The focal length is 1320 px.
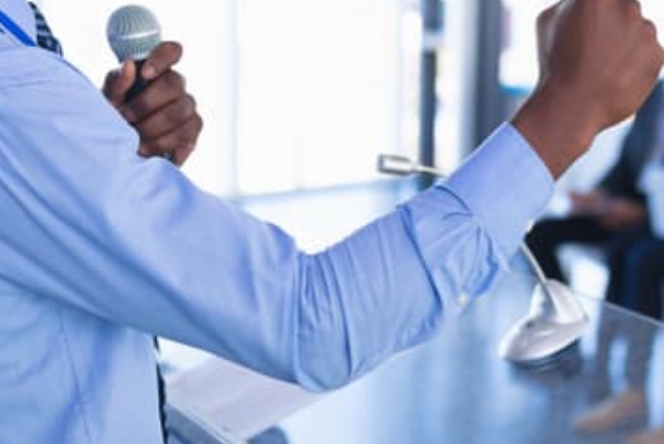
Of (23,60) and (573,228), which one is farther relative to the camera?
(573,228)

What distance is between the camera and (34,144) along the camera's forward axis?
3.06ft

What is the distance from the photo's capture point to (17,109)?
3.08 ft

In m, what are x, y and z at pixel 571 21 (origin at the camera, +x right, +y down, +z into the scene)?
(0.19, -0.16, 1.01)

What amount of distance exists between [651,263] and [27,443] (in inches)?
156

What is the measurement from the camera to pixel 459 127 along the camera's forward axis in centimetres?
896

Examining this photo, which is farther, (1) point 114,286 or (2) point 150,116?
(2) point 150,116

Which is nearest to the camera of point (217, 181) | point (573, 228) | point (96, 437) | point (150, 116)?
point (96, 437)

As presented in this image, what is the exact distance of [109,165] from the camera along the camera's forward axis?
3.06 feet

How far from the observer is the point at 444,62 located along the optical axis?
9116 millimetres

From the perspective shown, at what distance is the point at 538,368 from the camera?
5.47 ft

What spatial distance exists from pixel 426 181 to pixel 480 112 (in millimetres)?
731

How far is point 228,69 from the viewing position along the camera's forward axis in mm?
8449

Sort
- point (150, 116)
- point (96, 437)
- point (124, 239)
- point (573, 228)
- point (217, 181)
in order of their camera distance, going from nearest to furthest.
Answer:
point (124, 239)
point (96, 437)
point (150, 116)
point (573, 228)
point (217, 181)

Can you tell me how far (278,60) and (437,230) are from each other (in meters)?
8.55

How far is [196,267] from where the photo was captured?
3.07 feet

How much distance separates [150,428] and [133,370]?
0.20 ft

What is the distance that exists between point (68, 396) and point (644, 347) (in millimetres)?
834

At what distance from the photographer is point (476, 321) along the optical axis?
1954 mm

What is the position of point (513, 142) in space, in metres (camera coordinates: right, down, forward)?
(0.14, -0.06, 0.98)

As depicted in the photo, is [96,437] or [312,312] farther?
[96,437]

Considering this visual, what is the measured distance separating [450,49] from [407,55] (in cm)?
38

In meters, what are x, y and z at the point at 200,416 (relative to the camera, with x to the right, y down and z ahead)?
(-0.17, 0.25, 1.75)
